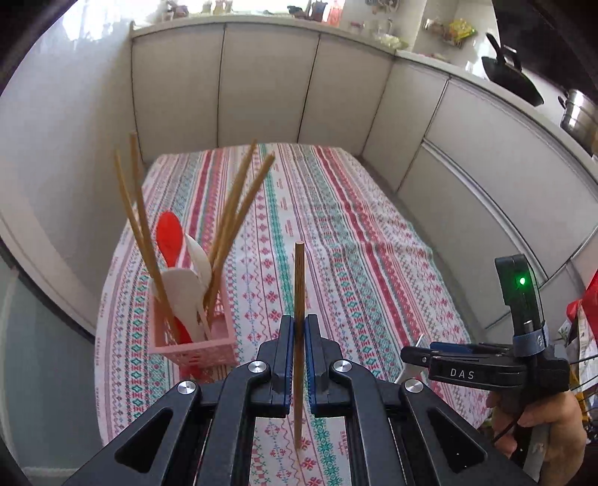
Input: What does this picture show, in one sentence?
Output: A gripper is holding a wooden chopstick above a patterned tablecloth in a kitchen, next to a pink basket of utensils.
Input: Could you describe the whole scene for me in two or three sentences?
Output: A black gripper holds a wooden chopstick upright over a table covered with a patterned cloth in a kitchen. On the left, a pink basket holds more chopsticks along with red and white spoons. Pale cabinets curve around the background, with a dark pan and a metal pot on the counter at the right, and a hand is visible at the lower right.
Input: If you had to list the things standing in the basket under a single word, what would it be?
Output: Utensils
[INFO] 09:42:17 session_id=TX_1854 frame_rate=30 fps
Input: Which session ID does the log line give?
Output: TX_1854
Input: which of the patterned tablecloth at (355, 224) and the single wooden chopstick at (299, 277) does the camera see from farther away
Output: the patterned tablecloth
